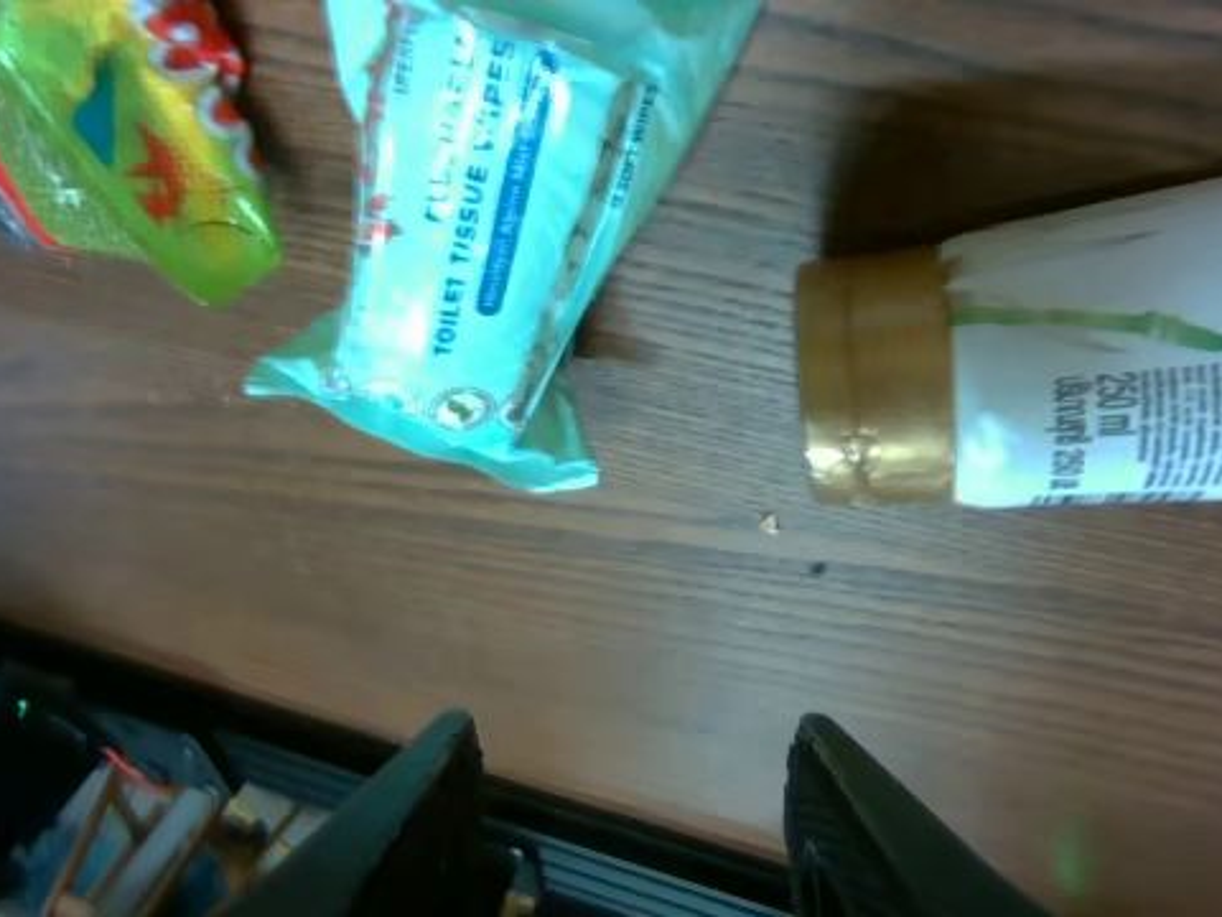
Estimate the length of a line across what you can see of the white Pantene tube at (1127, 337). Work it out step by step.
Physical size ≈ 5.0 cm
Edge pixels: (1123, 203), (1133, 503)
Apparent size = √((1133 − 1123)² + (503 − 203)²) = 300 px
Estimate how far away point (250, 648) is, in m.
0.376
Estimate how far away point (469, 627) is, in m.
0.308
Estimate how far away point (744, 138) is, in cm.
16.3
